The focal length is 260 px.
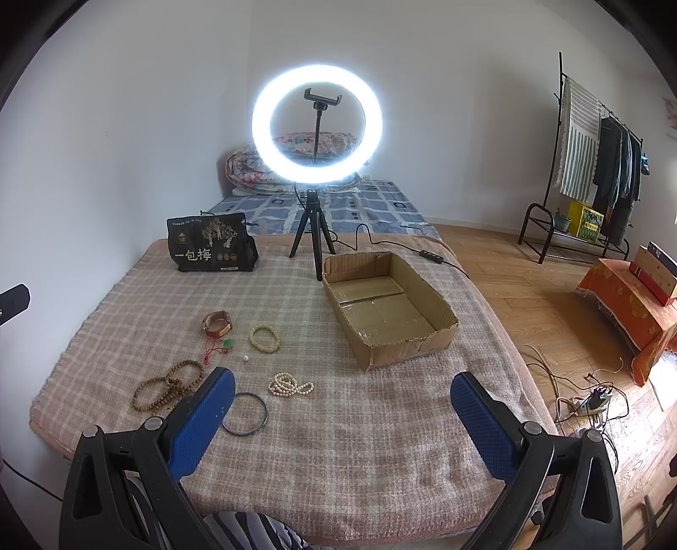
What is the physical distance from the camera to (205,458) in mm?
251

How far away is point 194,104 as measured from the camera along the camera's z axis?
77.5 cm

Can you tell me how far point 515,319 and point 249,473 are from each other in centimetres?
117.1

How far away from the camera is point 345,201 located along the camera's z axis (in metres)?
1.179

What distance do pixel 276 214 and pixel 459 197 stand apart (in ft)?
4.865

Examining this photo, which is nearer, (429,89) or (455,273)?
(455,273)

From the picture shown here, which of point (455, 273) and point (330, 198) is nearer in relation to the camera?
point (455, 273)

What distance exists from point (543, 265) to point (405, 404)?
70.95 inches

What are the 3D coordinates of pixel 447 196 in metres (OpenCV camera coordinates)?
(0.826, -0.754, 1.778)

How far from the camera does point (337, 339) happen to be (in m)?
0.436

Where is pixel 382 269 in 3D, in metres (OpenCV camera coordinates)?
(0.097, -0.056, 0.587)

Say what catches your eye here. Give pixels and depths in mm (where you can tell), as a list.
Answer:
- bangle (246, 413)
- white bead bracelet (290, 386)
- tripod (316, 127)
- empty cardboard box (387, 305): 506 mm
- clothes rack (593, 169)

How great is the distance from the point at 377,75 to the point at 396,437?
6.321 feet

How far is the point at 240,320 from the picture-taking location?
46.5cm

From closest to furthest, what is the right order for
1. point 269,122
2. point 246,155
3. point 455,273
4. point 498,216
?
point 269,122, point 455,273, point 246,155, point 498,216

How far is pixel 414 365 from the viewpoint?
15.45 inches

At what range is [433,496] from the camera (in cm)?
22.0

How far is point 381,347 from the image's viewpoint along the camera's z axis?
341mm
